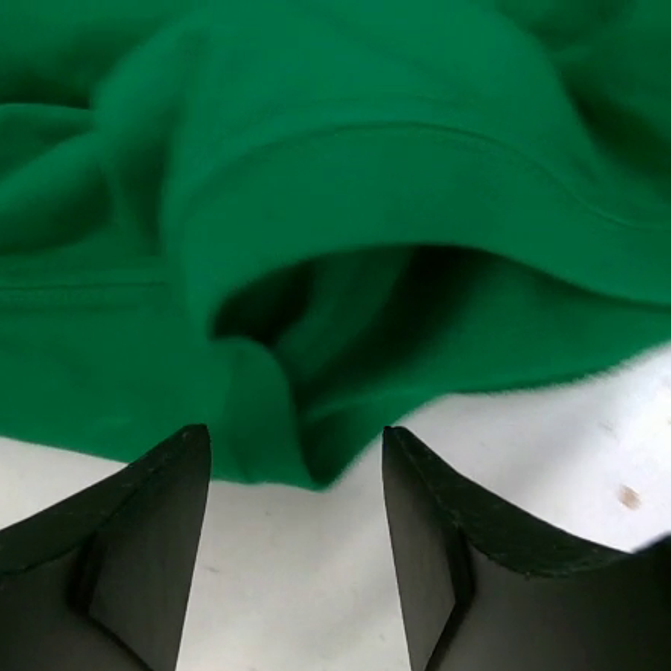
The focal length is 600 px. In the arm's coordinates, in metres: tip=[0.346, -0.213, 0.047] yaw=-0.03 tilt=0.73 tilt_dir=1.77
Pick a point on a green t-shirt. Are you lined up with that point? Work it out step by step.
Green t-shirt: pixel (277, 224)
Going straight down, the gripper lands at: (294, 434)
Error right in the picture ≈ 0.005 m, after correcting for the viewing angle (in raw pixels, the point is left of the landing spot)
Error up in the picture ≈ 0.050 m
Picture right, in the arm's axes = (cos(yaw), sin(yaw)) = (cos(-0.03), sin(-0.03)) = (1.000, -0.030)
Picture up, in the arm's axes = (-sin(yaw), cos(yaw)) = (0.030, 1.000)
Move = error right × picture right + error up × picture up = 0.005 × (1.000, -0.030) + 0.050 × (0.030, 1.000) = (0.007, 0.050) m
Target = tip + move = (0.346, -0.213) + (0.007, 0.050) = (0.353, -0.163) m
Length of the move = √(0.007² + 0.050²) = 0.050 m
Lined up (within 0.02 m)? 0.050 ≥ 0.02, so no
